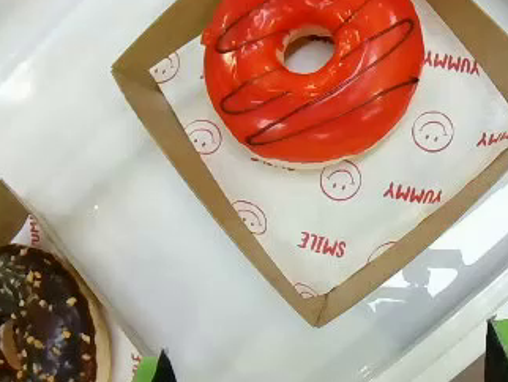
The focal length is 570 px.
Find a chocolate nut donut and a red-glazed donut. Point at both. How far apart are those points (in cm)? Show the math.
Chocolate nut donut: pixel (27, 335), depth ~ 21.7 cm
Red-glazed donut: pixel (330, 114), depth ~ 21.6 cm
Difference across the image ~ 15.9 cm
Depth difference = 21.7 - 21.6 = 0.1 cm
Total distance = sqrt(difference across the image**2 + depth difference**2) = sqrt(15.9**2 + 0.1**2) = 15.9 cm
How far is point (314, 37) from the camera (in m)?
0.243
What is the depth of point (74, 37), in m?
0.279
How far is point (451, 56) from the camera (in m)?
0.244
